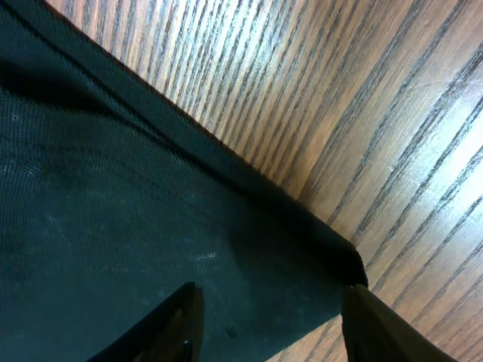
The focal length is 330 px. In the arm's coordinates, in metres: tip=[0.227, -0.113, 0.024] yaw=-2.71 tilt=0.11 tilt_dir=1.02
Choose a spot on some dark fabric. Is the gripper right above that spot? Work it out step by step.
Dark fabric: pixel (111, 210)
Spot straight below the gripper: (279, 238)
Offset right in the picture ~ -0.064 m
Offset up in the picture ~ 0.006 m
Picture right, in the arm's axes = (cos(yaw), sin(yaw)) = (cos(-2.71), sin(-2.71)) = (-0.908, -0.418)
Picture up, in the arm's axes = (-sin(yaw), cos(yaw)) = (0.418, -0.908)
Move = offset right * picture right + offset up * picture up = -0.064 * (-0.908, -0.418) + 0.006 * (0.418, -0.908) = (0.061, 0.021) m
New position = tip + move = (0.227, -0.113) + (0.061, 0.021) = (0.288, -0.092) m
Length of the move = sqrt(0.061**2 + 0.021**2) = 0.065 m
Lined up (within 0.02 m)? 0.065 >= 0.02, so no
